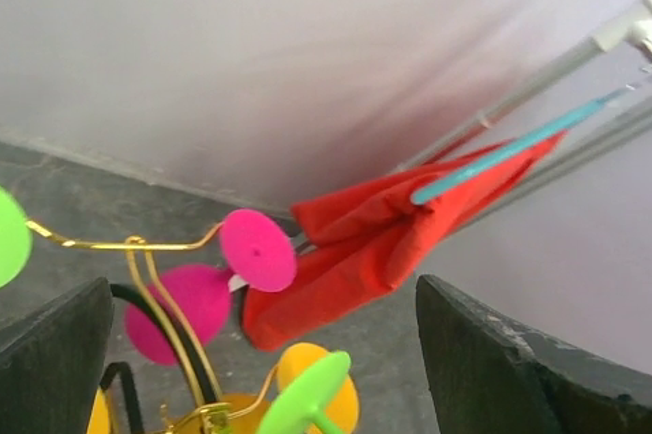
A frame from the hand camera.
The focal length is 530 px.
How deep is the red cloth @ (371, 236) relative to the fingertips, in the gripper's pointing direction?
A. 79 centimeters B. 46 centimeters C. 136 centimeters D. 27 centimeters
D
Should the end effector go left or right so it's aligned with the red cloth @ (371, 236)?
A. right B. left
A
